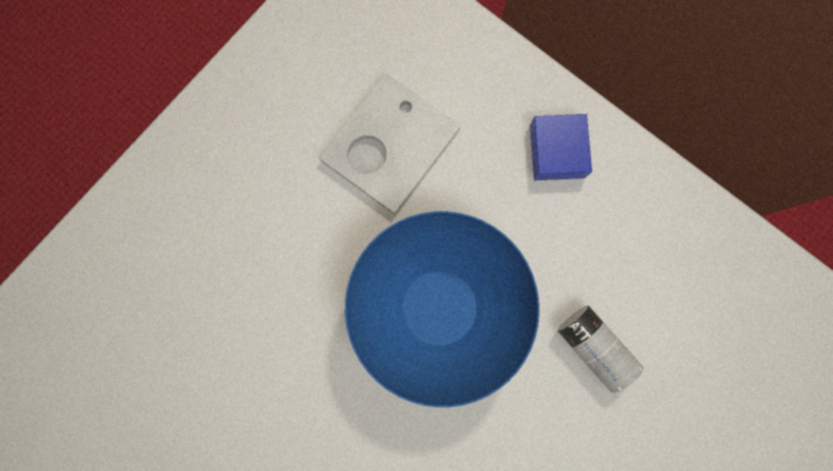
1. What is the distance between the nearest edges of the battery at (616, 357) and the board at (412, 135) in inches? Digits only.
5.2
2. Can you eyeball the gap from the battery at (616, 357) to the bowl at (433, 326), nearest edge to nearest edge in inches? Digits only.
1.3
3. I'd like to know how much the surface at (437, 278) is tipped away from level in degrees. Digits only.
0
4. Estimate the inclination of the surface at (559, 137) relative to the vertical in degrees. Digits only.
90
